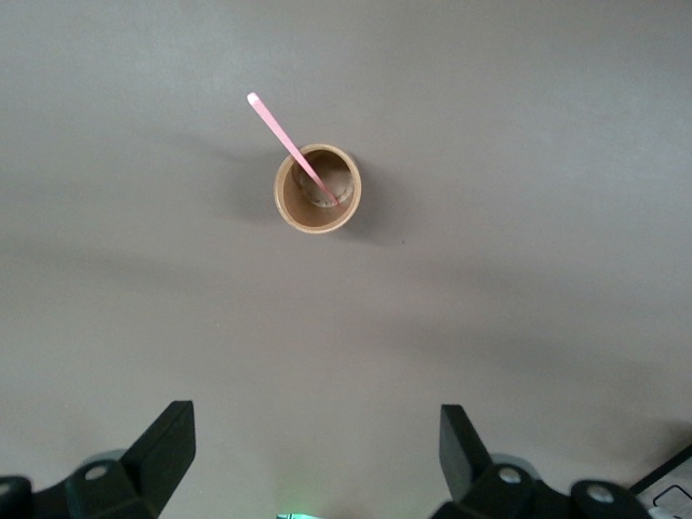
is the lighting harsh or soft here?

It's fairly soft, with only blurry shadows on the surface.

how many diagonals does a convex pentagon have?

A convex pentagon has five diagonals.

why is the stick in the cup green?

It's pink, not green.

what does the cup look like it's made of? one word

Wood

Where along the depth axis is the chopstick at column 290, row 144, counting from the camera? Use mm.

348

